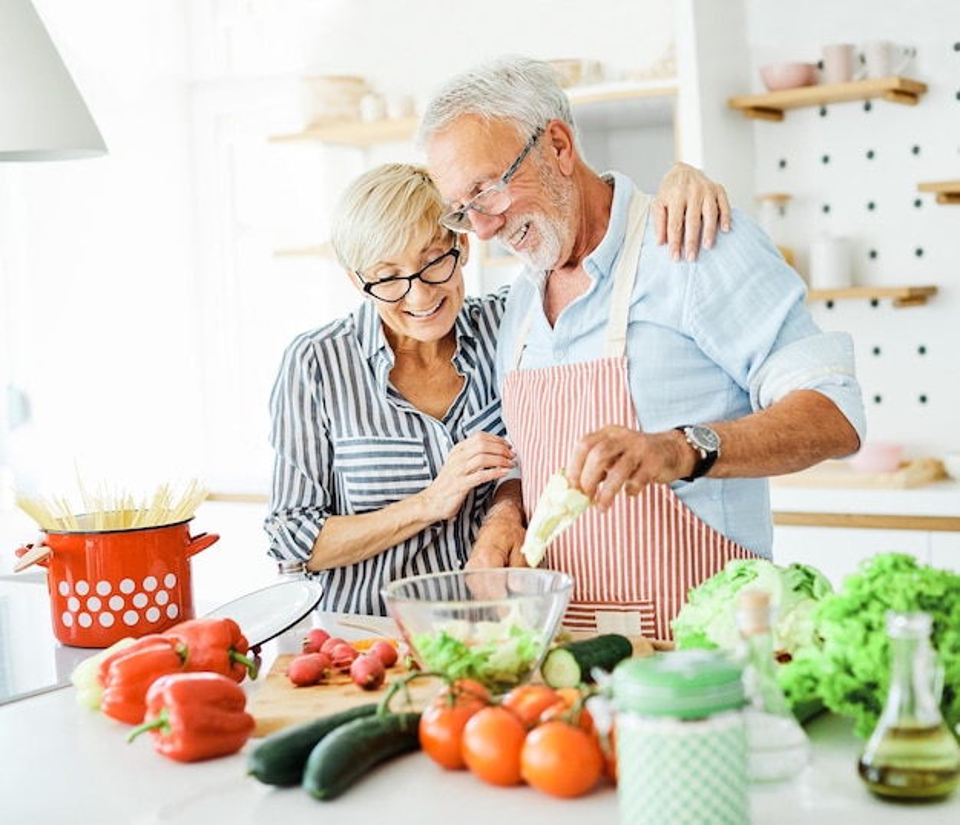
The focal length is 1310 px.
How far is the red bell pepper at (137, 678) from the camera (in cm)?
163.9
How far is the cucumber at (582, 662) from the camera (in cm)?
159.2
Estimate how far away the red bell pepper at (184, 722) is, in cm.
147.7
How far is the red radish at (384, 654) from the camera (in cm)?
175.5
